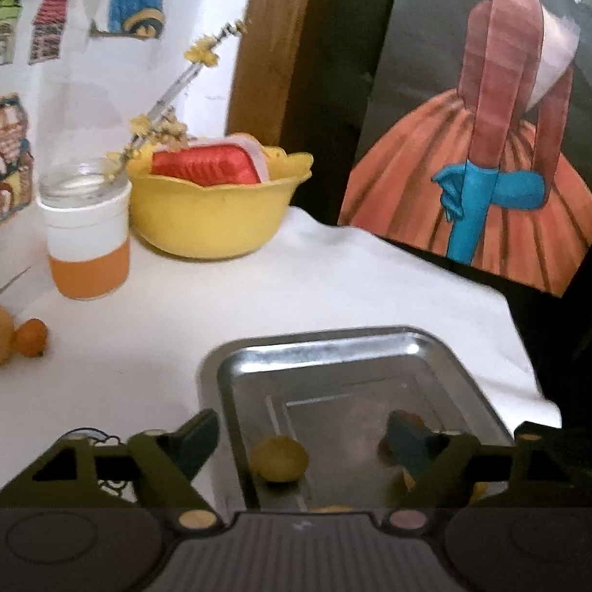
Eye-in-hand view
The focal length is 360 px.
Between the yellow bowl at [185, 219] and the image centre, which has the smaller pixel x-coordinate, the centre or the object? -> The object.
Suppose the image is a map with north at the bottom. Is the painting at [10, 194] north of the speckled fruit at [279, 459]? -> No.
If a robot planned a grasp for the white-and-orange jar at [83, 203] assuming it was the size of the speckled fruit at [279, 459], would it overestimate or underestimate the object's width? -> Underestimate.
Claim one: the speckled fruit at [279, 459] is longer than the white-and-orange jar at [83, 203]. Claim two: the speckled fruit at [279, 459] is shorter than the white-and-orange jar at [83, 203]. Which one can be accepted, claim one or claim two? -> Claim two.
A curtain drawn sideways across the camera's view hides the speckled fruit at [279, 459] sooner than the painting at [10, 194]. Was it drawn from the right or left? -> Right.
Scanning sideways across the image, starting from which edge, right or left, would the painting at [10, 194] turn up later? -> Right.
